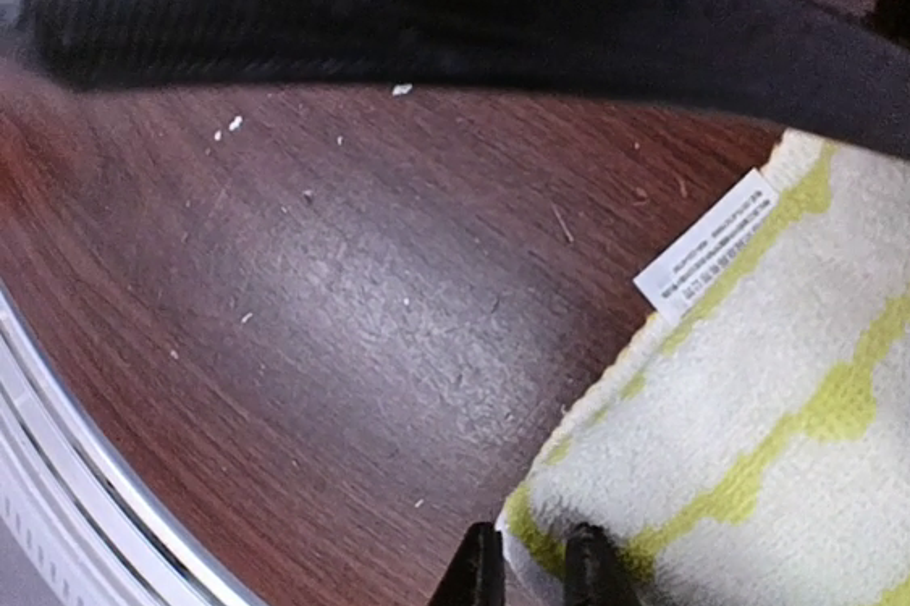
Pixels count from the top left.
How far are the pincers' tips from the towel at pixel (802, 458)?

5.1 cm

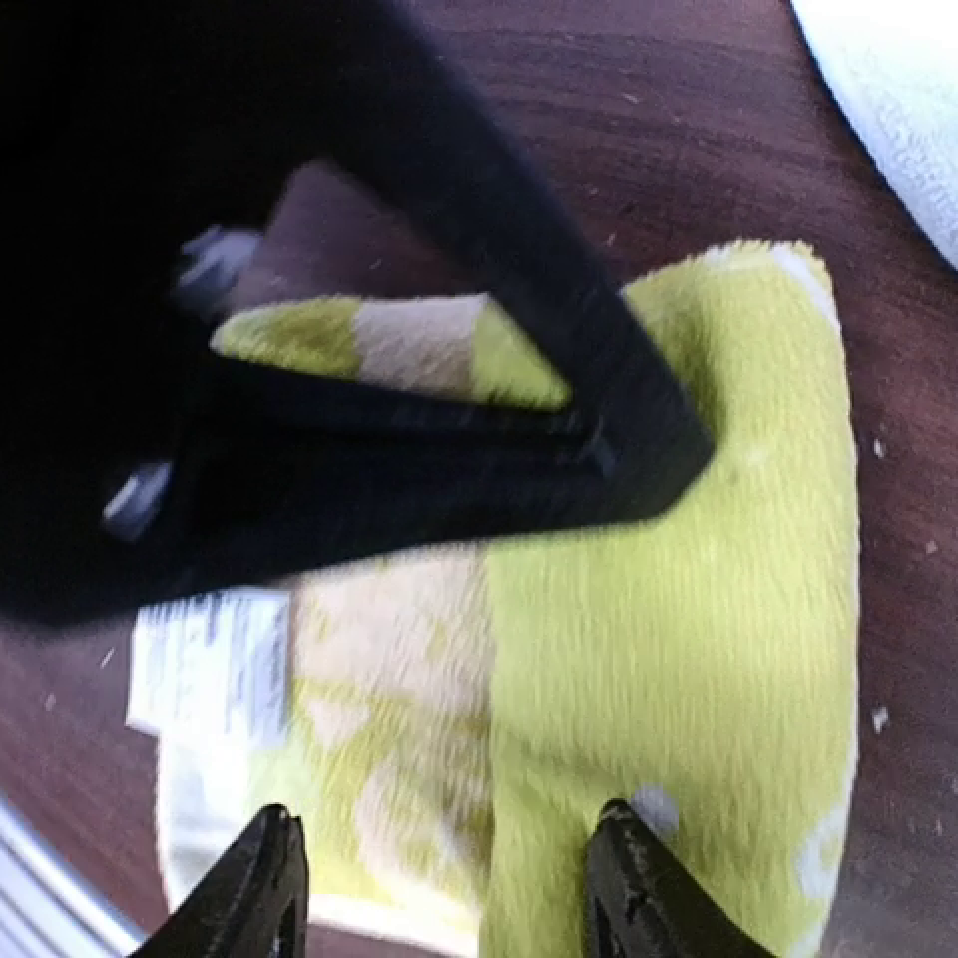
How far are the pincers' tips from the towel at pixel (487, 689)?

2.5 cm

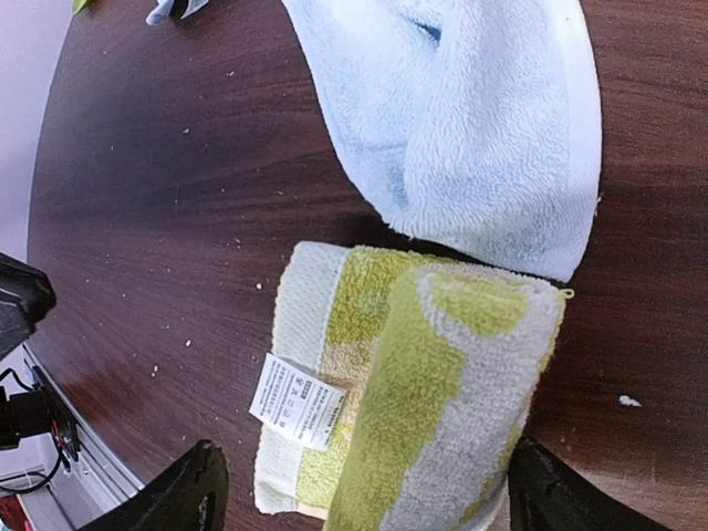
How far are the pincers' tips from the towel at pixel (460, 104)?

10.7 cm

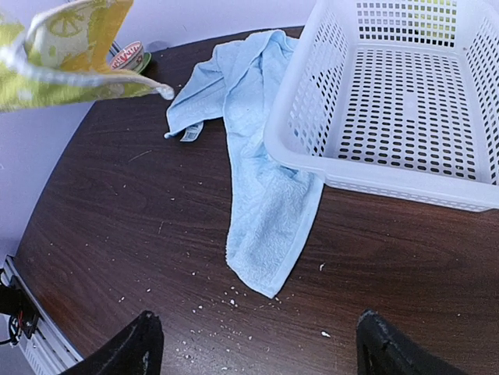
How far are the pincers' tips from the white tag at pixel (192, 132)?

36.8 cm

